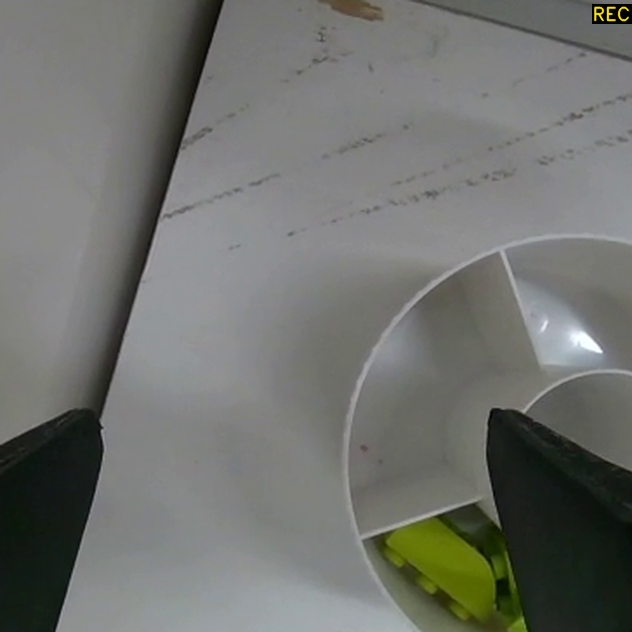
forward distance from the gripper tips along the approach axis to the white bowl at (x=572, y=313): 11 cm
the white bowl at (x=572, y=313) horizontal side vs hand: right
